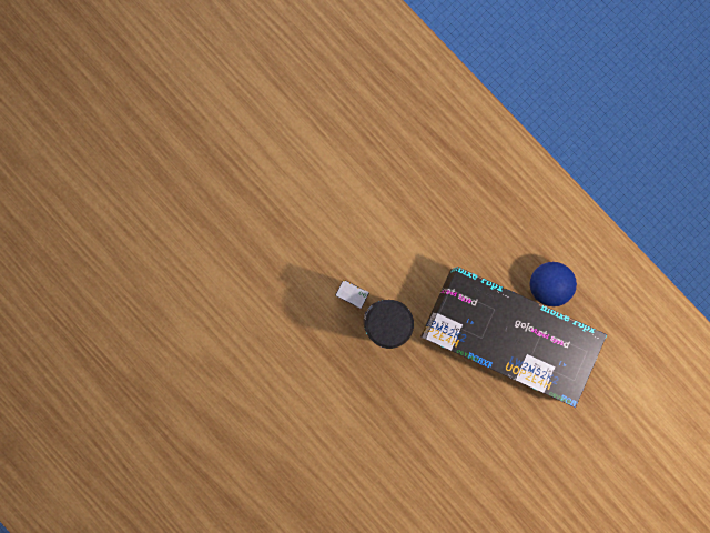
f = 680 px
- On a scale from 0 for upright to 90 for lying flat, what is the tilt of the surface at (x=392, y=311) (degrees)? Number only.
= 90
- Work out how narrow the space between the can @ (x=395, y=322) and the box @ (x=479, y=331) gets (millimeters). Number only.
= 25
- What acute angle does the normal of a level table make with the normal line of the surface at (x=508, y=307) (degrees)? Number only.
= 0
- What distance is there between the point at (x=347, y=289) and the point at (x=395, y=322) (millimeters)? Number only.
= 87
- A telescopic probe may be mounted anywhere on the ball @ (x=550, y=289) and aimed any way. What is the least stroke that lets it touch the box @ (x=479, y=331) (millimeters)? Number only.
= 5
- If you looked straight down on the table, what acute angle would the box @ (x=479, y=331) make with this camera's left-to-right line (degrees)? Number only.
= 25
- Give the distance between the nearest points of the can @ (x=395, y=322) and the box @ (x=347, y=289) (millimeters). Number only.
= 9
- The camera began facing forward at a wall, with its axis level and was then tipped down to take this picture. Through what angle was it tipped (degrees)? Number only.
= 87
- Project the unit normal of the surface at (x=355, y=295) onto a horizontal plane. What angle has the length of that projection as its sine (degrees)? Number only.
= 0
